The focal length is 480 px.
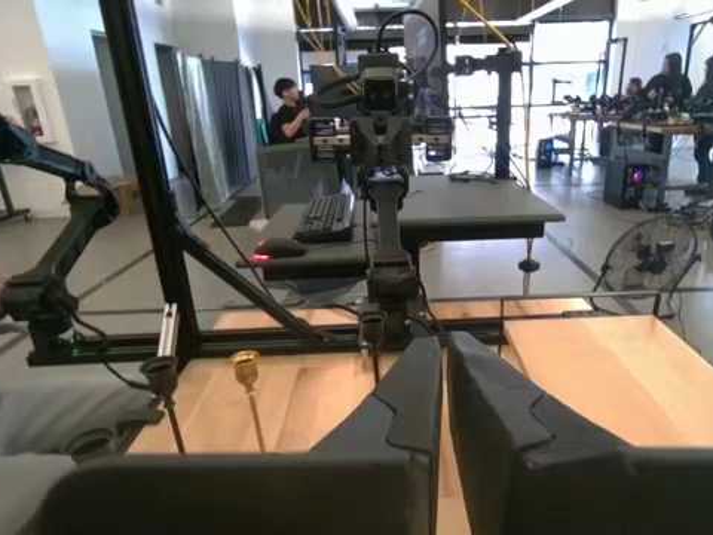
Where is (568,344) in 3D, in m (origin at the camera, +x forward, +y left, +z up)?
(0.531, -0.244, -0.088)

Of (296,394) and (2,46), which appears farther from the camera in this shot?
(2,46)

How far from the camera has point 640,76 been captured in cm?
452.1

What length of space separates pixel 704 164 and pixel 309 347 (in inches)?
181.64

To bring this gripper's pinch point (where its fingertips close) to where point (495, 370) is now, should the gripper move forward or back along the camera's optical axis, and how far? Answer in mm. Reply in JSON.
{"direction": "back", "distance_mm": 27}

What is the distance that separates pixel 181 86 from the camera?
5132 mm

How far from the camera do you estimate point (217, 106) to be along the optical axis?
5448 millimetres

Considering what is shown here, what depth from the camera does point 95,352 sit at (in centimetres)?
87.2

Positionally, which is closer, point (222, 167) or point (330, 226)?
point (330, 226)

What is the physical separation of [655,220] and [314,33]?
13.376ft

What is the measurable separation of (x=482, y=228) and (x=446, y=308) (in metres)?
0.23

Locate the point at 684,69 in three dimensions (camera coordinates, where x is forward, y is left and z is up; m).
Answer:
(4.162, -3.041, 1.844)

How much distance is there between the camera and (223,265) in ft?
2.62

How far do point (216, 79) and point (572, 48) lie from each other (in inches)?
149.27

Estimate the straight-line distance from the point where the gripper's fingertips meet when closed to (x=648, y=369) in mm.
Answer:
470

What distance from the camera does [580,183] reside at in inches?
207.33

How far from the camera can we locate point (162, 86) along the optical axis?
5174mm

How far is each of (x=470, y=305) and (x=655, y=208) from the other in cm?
437.6

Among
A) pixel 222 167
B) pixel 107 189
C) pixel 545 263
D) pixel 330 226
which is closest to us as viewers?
pixel 107 189

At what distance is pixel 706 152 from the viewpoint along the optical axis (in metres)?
3.98

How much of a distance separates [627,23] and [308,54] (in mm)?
3271

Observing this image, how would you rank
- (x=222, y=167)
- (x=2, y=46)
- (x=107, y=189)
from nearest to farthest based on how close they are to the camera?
(x=107, y=189), (x=2, y=46), (x=222, y=167)

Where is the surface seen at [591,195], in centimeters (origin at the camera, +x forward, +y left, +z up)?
(501.3, -257.0, 78.6)

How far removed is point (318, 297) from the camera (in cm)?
116.2

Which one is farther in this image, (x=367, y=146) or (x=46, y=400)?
(x=46, y=400)

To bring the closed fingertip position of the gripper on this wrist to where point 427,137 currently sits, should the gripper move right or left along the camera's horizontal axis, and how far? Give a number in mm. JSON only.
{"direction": "right", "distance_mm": 79}

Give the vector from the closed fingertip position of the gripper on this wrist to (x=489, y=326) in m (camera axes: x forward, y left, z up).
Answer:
(0.751, -0.223, -0.088)
